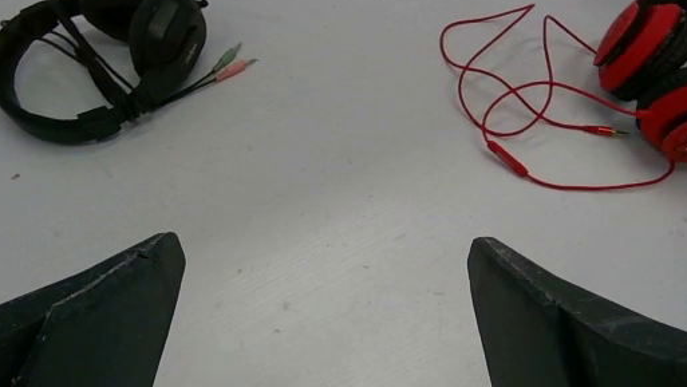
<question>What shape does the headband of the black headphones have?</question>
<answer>It is a curved arc.</answer>
<question>Am I, at my fingertips, closer than 100 cm to the point at pixel (647, 47)? Return JSON.</question>
<answer>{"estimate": true}</answer>
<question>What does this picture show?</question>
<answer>It shows two pairs of headphones on a pale surface, viewed from a camera above a gripper with two dark fingers.</answer>
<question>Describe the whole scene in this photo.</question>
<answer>A pale, slightly marked surface is seen from above, with black headphones at the upper left and red and black headphones at the upper right. Each pair has its cable and plugs lying on the surface. Two dark gripper fingers reach in from the lower left and lower right, with empty space between them.</answer>
